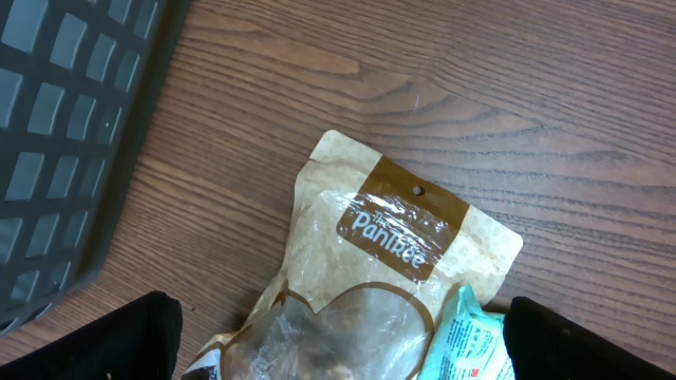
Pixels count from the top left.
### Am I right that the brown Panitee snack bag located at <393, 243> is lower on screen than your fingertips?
No.

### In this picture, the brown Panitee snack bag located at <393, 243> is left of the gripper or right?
Right.

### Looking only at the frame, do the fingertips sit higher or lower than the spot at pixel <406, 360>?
Higher.

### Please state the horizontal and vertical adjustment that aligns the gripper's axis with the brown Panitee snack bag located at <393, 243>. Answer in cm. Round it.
4 centimetres to the right and 6 centimetres down.

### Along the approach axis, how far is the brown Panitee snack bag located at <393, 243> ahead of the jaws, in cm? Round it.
12 centimetres.

